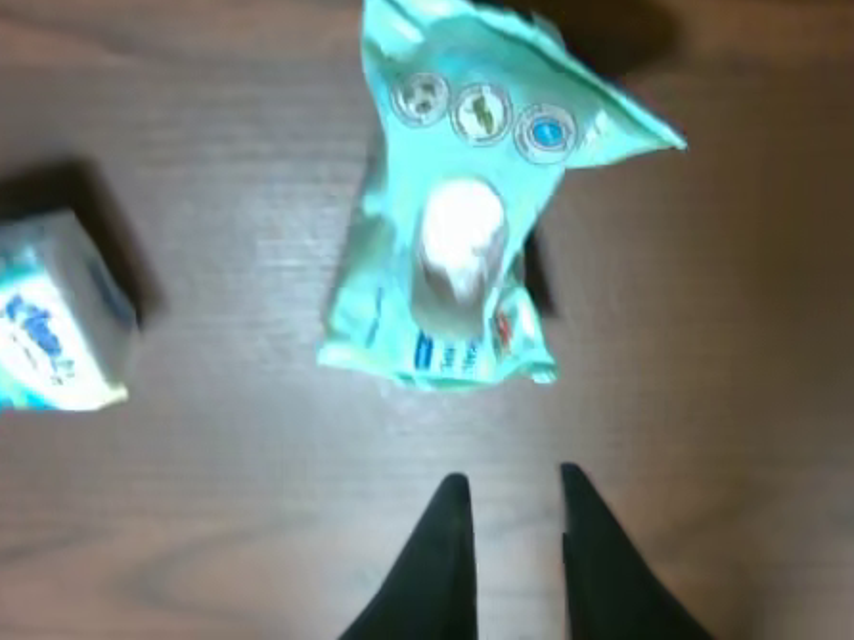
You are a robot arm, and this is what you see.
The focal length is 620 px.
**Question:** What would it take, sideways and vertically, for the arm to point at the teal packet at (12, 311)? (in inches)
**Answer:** left: 5.0 inches, up: 0.0 inches

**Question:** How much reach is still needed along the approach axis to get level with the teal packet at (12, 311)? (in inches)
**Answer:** roughly 2.8 inches

